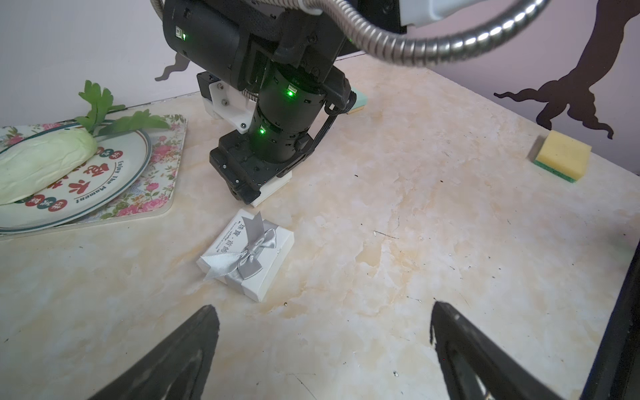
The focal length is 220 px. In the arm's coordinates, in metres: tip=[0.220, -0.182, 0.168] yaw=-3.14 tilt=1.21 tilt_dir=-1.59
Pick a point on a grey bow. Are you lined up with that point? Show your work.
Grey bow: pixel (246, 256)
Where the gripper would land if lowered vertically: (313, 369)
Error right in the image ≈ -0.073 m
Error up in the image ≈ 0.082 m
Image right, in the arm's axes = (cos(yaw), sin(yaw)) = (cos(-3.14), sin(-3.14)) = (-1.000, -0.002)
Image up, in the arm's axes = (-sin(yaw), cos(yaw)) = (0.002, -1.000)
Move = error right × image right + error up × image up = -0.073 × (-1.000, -0.002) + 0.082 × (0.002, -1.000) = (0.073, -0.082) m
New position = tip + move = (0.220, -0.182) + (0.073, -0.082) = (0.293, -0.264) m
Length of the move = √(0.073² + (-0.082)²) = 0.110 m
Lined up (within 0.02 m)? 0.110 ≥ 0.02, so no
